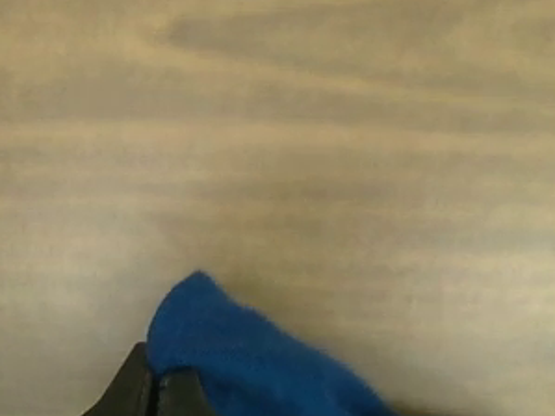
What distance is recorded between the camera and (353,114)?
0.202m

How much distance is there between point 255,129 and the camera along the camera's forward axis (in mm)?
199

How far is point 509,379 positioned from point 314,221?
6.7 centimetres

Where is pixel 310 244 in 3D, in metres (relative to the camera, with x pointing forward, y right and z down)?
(0.198, 0.008, 0.010)

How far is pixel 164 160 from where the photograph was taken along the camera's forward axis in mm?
197

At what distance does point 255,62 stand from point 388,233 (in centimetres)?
5.8

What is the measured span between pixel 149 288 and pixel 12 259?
39 millimetres

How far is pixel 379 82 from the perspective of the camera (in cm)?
20.3

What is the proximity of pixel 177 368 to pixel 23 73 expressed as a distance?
0.109 meters

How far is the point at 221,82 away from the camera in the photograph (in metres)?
0.199

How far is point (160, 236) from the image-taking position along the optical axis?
195 millimetres

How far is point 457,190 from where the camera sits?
0.663 feet

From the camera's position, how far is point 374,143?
0.201 m

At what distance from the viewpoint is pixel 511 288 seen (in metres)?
0.201

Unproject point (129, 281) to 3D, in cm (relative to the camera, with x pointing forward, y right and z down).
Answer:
(19.3, -4.0, 2.0)

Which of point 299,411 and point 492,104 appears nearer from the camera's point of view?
point 299,411

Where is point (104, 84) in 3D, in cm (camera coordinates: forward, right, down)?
(19.7, -4.7, -3.3)

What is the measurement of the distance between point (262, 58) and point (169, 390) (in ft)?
0.372

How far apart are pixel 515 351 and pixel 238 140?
0.093 meters
